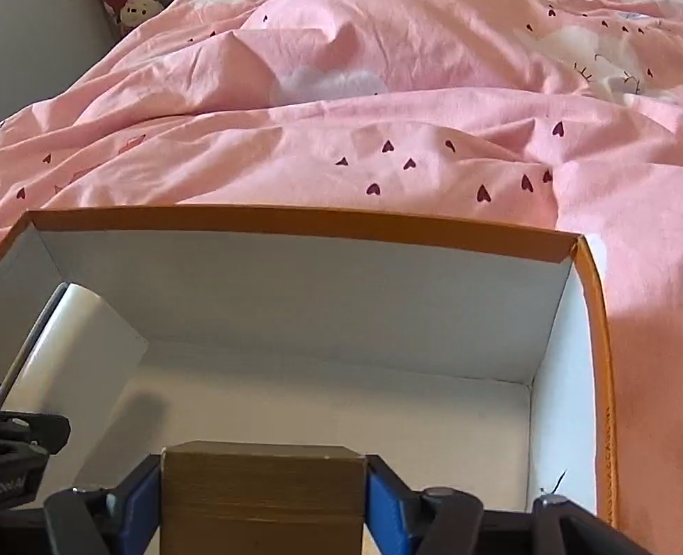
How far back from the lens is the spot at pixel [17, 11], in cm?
136.7 cm
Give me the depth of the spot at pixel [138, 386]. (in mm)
310 mm
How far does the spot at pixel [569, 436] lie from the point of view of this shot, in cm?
18.7 cm
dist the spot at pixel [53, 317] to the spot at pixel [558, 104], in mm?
415 mm
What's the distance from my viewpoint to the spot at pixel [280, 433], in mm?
282 mm
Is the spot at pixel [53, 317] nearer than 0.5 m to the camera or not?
Yes
